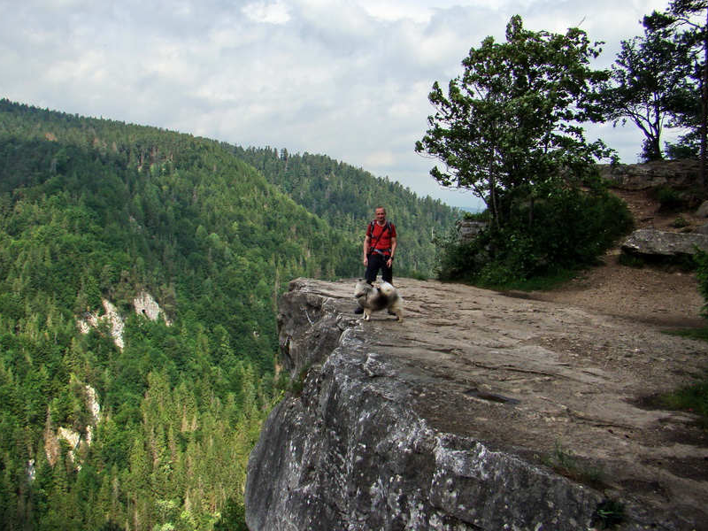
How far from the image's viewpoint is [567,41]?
15.8 metres

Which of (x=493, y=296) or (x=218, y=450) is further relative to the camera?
(x=218, y=450)

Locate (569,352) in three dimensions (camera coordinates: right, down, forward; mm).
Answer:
(3069, 1245, 7361)

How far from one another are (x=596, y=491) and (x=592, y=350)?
4.30m

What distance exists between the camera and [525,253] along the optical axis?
15533mm

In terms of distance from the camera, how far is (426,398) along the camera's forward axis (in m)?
5.36

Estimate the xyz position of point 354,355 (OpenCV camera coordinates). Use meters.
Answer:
(0.00, 1.19, 6.76)

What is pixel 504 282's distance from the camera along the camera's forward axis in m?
15.7

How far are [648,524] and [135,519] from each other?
251 feet

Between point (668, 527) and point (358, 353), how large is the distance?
4.05 m

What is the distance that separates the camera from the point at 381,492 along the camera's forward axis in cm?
514

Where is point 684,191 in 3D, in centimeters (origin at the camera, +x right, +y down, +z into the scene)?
(1149, -257, 1810)

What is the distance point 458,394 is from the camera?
17.9ft

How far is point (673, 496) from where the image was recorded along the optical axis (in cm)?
355

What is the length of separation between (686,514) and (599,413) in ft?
5.56

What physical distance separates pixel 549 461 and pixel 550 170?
1326 cm

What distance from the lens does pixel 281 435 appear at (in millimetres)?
7433

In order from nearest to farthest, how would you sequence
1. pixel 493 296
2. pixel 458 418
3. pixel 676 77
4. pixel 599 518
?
pixel 599 518
pixel 458 418
pixel 493 296
pixel 676 77

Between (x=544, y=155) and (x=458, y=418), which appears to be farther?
(x=544, y=155)

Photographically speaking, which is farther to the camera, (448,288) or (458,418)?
(448,288)

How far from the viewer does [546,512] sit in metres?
3.74

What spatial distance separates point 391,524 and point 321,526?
1272 millimetres

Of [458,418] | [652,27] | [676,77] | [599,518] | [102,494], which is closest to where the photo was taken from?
[599,518]
